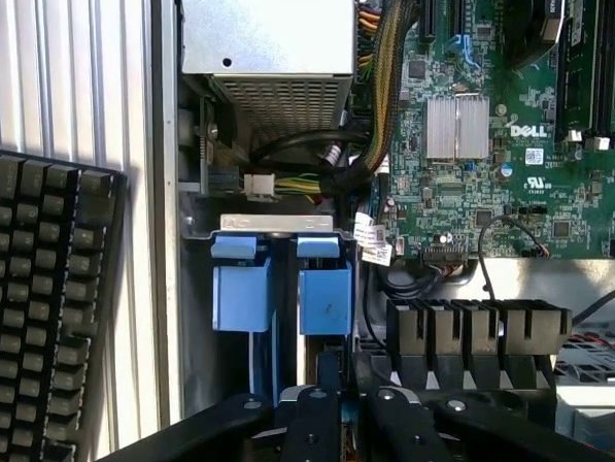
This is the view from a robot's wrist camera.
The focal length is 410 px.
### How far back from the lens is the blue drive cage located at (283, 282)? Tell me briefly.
The blue drive cage located at (283, 282) sits about 19.5 cm away.

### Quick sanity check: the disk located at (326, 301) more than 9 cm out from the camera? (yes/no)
yes

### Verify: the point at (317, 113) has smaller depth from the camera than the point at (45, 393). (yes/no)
yes

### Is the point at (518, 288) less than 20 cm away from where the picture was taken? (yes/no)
no

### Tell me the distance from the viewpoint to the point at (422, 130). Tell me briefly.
The depth is 29.5 cm.

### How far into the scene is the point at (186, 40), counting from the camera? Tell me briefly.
Depth: 14.9 cm.

